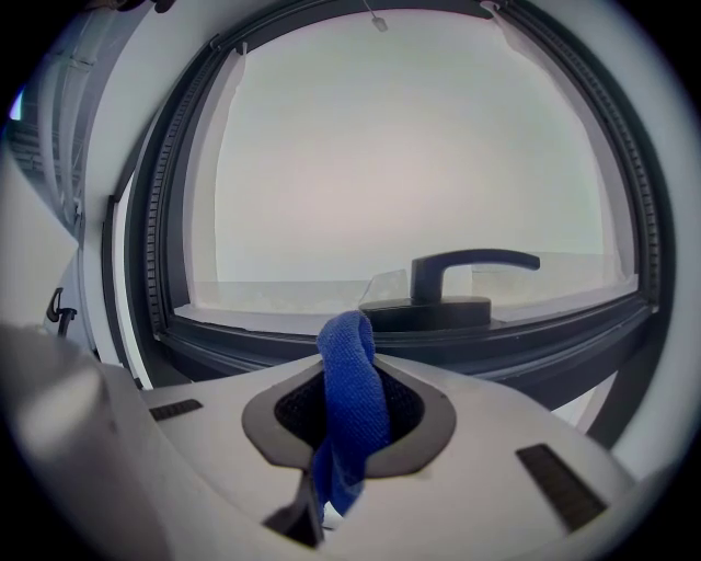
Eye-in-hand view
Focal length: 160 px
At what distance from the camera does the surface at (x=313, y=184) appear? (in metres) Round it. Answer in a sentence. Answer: The surface at (x=313, y=184) lies at roughly 0.18m from the camera.
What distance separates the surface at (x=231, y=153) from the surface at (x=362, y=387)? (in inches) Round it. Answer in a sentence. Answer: The distance of the surface at (x=231, y=153) from the surface at (x=362, y=387) is about 14in.
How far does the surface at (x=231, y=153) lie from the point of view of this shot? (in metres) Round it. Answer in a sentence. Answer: The distance from the camera to the surface at (x=231, y=153) is 0.21m.
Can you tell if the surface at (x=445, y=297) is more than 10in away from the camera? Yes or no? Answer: No.
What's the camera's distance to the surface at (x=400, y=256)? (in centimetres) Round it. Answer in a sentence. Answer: From the lens, the surface at (x=400, y=256) is about 16cm away.
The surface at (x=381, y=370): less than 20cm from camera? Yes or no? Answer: Yes.
